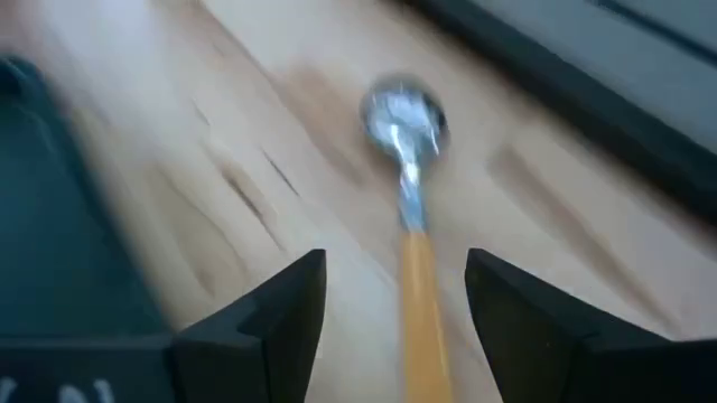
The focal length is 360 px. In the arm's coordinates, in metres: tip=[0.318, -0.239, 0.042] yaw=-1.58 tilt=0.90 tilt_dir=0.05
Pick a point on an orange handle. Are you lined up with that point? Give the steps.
Orange handle: pixel (420, 302)
Going straight down, the gripper lands at: (396, 312)
Error right in the picture: about 0.010 m
Error up in the picture: about 0.003 m
Picture right, in the arm's axes = (cos(yaw), sin(yaw)) = (cos(-1.58), sin(-1.58)) = (-0.009, -1.000)
Picture up, in the arm's axes = (-sin(yaw), cos(yaw)) = (1.000, -0.009)
Move = error right * picture right + error up * picture up = 0.010 * (-0.009, -1.000) + 0.003 * (1.000, -0.009) = (0.003, -0.010) m
Target = tip + move = (0.318, -0.239) + (0.003, -0.010) = (0.321, -0.249) m
Distance to move = sqrt(0.003^2 + (-0.010)^2) = 0.010 m
Lined up (within 0.02 m)? 0.010 < 0.02, so yes
